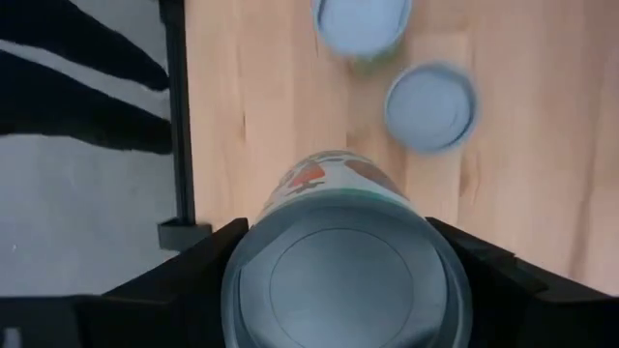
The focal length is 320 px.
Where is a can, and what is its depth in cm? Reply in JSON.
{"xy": [344, 276], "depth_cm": 8.4}
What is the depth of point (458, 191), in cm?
25.6
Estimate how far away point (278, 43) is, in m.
0.270
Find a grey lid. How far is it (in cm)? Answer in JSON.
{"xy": [430, 102], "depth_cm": 22.6}
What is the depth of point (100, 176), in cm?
109.8
